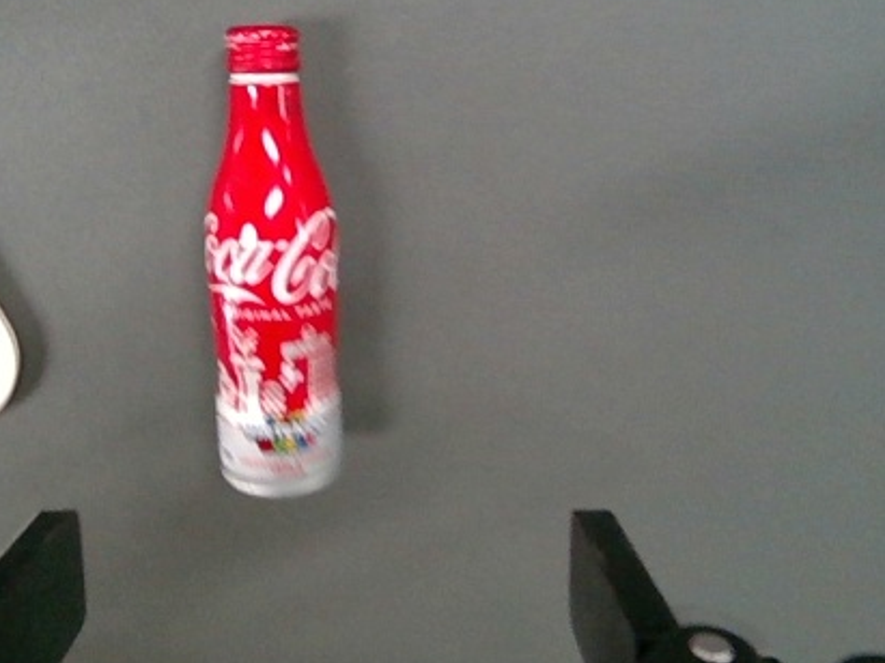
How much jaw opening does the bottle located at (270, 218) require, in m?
0.051
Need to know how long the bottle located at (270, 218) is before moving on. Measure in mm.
186
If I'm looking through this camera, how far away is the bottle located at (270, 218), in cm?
31.0
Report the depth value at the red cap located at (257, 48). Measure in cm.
30.5
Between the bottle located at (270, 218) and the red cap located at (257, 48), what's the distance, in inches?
2.5
